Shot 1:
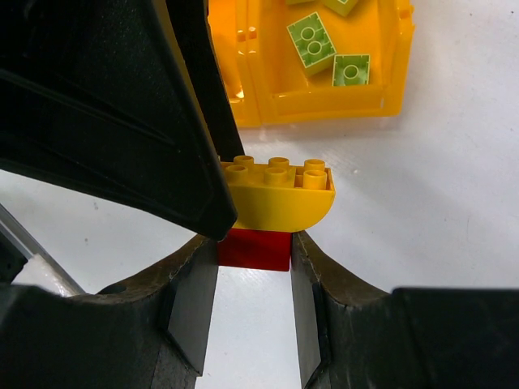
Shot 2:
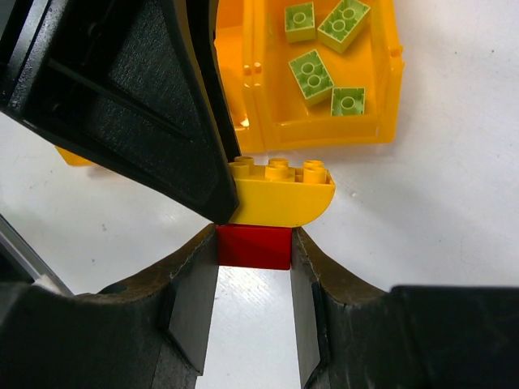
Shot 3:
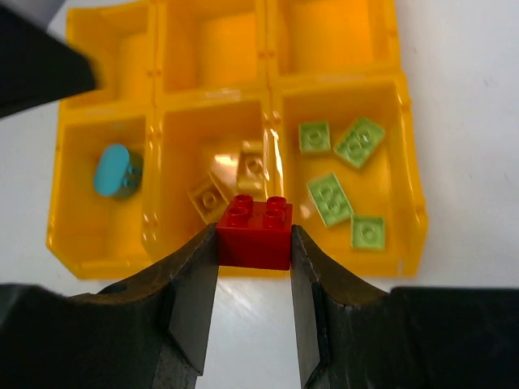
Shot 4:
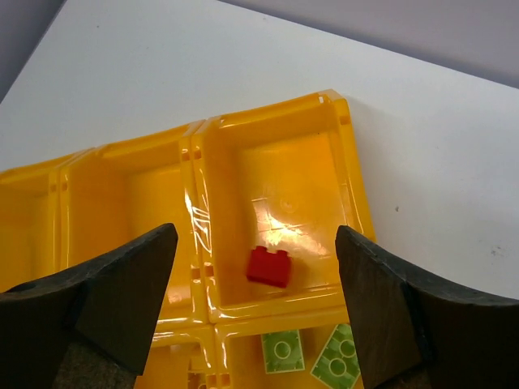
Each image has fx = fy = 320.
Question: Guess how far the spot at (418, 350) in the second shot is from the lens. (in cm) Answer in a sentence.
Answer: That's 3 cm.

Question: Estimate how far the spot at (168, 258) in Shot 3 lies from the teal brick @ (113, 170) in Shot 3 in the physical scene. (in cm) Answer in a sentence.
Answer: I'd say 31 cm.

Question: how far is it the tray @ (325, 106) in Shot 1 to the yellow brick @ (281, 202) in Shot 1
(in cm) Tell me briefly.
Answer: approx 17 cm

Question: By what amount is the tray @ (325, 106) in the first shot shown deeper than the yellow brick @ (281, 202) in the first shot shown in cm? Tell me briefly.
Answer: Something like 14 cm.

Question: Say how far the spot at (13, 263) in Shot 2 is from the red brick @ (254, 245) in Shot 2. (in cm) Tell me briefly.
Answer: roughly 41 cm

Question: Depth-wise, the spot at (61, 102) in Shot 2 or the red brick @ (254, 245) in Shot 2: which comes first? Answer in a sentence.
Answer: The spot at (61, 102) in Shot 2 is closer.

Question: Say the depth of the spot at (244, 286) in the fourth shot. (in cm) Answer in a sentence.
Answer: It's 26 cm away.

